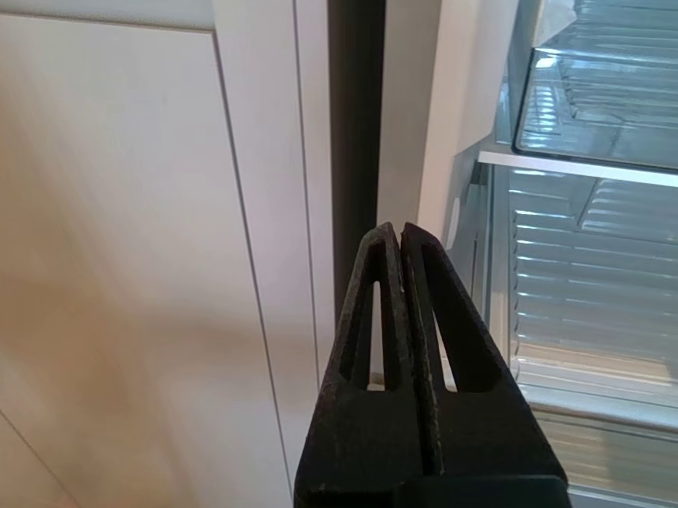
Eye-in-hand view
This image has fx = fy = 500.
Of the two, pixel (270, 81) and pixel (258, 394), which one is farther back?
pixel (258, 394)
How far away does pixel (401, 139) sit from the point where this was shot?
roughly 294 millimetres
depth check: pixel (283, 419) vs pixel (16, 57), which is farther
pixel (283, 419)
From this vantage point, how far off is pixel (169, 251)?
roughly 418 millimetres
